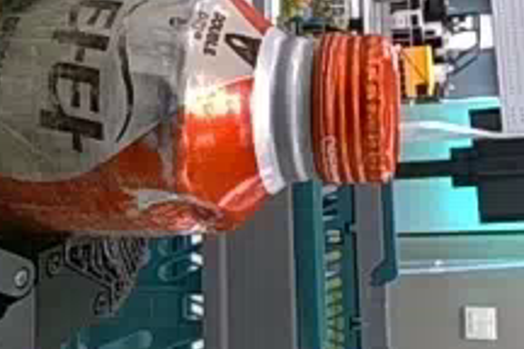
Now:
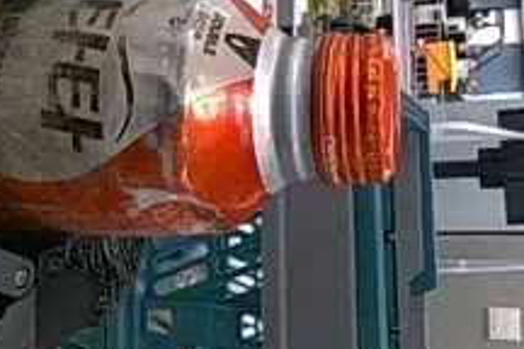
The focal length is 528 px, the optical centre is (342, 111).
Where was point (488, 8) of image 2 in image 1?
[465, 13]
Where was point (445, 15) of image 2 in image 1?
[422, 20]
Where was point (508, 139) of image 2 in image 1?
[479, 138]
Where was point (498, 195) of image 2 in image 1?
[471, 193]
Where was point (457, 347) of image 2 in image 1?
[434, 348]
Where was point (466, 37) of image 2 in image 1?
[443, 42]
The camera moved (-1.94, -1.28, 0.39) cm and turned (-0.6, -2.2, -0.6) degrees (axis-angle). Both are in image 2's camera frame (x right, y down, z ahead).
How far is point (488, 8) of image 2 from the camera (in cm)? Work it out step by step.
Match in image 1: (465, 13)
Lens distortion: small
Without the rotation = (465, 13) rotated by (0.6, 2.2, 0.6) degrees = (488, 8)
Shift in x = 488 - 488 = 0 px, too small to triangulate
Depth by eye ≈ 797.0 cm
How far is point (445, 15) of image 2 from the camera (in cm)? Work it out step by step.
Match in image 1: (422, 20)
Lens distortion: small
Without the rotation = (422, 20) rotated by (0.6, 2.2, 0.6) degrees = (444, 15)
Shift in x = 444 - 445 = -1 px, too small to triangulate
Depth by eye ≈ 834.6 cm
